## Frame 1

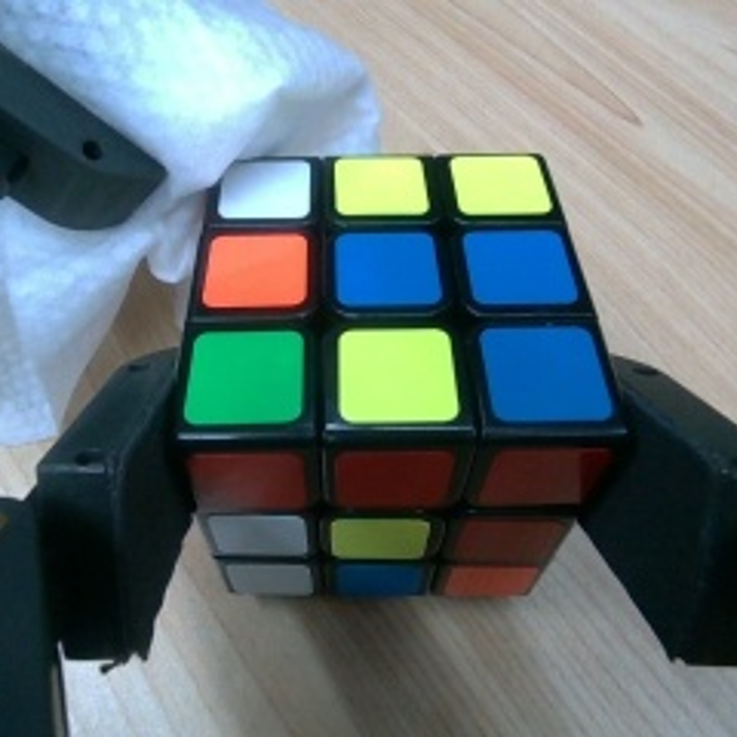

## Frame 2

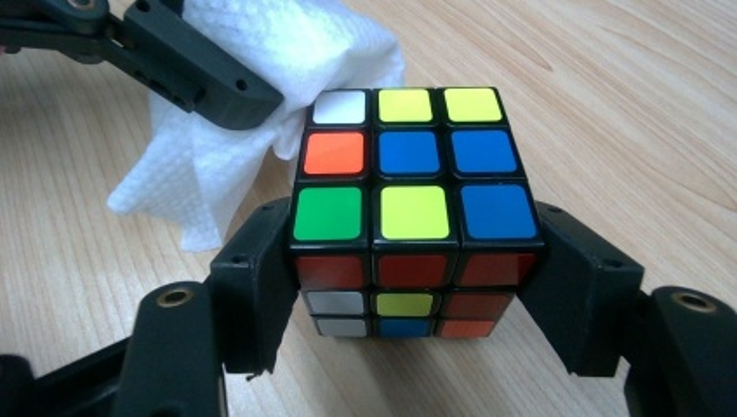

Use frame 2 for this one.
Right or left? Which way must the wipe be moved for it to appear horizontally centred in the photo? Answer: Right.
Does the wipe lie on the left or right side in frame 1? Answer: Left.
